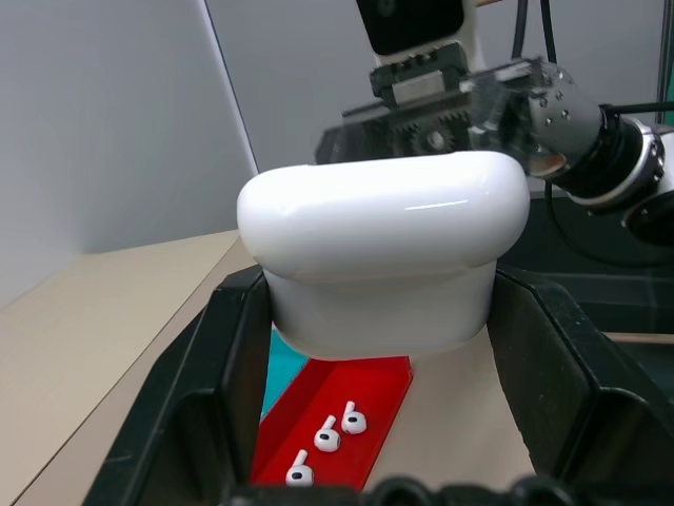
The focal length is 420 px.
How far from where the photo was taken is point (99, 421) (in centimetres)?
36.2

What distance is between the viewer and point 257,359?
0.272 feet

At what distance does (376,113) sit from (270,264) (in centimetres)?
10.8

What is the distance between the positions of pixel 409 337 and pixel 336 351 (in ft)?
0.055

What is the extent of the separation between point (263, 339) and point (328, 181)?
0.038 meters

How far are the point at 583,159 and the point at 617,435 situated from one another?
0.257 m

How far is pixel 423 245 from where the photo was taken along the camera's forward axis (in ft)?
0.236

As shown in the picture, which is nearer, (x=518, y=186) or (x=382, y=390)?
(x=518, y=186)

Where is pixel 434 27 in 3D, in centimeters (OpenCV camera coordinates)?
(3.6, -8.6, 15.7)

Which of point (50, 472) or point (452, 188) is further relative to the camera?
point (50, 472)

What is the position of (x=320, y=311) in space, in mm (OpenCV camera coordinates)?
(-4, 12, 89)

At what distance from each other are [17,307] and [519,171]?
81.3 cm

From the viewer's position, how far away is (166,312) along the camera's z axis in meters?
0.522

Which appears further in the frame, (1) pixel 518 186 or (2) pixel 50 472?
(2) pixel 50 472

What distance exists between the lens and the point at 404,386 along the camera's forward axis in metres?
0.310

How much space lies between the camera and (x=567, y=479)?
6.7cm

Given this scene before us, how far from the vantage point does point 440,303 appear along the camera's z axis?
0.286 feet

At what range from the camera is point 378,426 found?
0.284 meters

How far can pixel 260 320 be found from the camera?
0.087 m

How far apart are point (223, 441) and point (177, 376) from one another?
0.042ft

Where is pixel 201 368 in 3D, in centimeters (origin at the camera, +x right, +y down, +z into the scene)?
(-2.1, 1.8, 6.4)
